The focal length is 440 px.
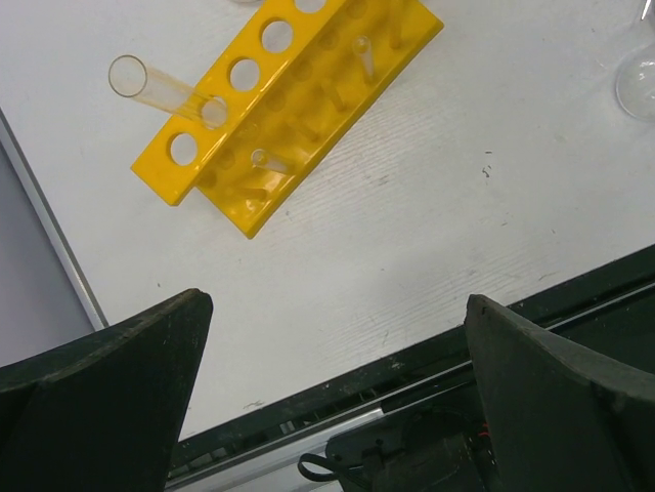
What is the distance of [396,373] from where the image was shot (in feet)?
1.272

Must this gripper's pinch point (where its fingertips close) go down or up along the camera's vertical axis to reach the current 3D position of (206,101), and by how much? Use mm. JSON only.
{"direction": "up", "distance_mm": 104}

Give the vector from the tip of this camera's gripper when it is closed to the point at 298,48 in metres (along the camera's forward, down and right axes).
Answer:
(0.130, -0.142, -0.021)

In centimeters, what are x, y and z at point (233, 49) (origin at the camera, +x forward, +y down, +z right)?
(28.6, -12.5, -5.9)

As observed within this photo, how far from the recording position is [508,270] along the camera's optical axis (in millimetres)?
359

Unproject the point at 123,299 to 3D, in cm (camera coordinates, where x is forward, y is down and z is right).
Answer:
(41.9, 5.0, -18.9)

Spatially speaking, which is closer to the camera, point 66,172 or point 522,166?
point 522,166

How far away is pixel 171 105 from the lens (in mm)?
229

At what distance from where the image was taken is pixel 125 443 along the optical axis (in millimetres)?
97

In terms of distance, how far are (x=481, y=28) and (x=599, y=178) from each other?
15.2 cm

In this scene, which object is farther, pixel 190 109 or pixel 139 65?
pixel 190 109

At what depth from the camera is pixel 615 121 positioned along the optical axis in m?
0.334

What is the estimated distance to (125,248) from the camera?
41.3 cm

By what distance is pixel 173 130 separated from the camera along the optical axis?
0.297 m

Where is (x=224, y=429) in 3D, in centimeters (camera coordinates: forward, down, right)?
(41.7, 17.2, -9.6)

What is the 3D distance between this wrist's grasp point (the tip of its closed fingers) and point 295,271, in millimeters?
241

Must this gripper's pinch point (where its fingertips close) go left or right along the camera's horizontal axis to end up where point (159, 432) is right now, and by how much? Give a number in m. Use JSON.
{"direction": "left", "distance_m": 0.046}

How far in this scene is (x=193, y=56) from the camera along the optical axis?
38.4 cm

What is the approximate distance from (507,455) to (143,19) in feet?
1.395

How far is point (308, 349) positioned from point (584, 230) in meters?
0.252

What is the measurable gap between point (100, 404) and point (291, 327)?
12.19 inches

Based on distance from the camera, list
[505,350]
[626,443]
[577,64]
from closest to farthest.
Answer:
[626,443], [505,350], [577,64]

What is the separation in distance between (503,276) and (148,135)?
12.94 inches

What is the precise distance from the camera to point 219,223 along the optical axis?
1.298ft

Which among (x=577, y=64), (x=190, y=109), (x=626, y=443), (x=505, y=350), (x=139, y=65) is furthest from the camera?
(x=577, y=64)

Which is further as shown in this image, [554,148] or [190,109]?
[554,148]

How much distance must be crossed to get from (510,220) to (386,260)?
10.7 cm
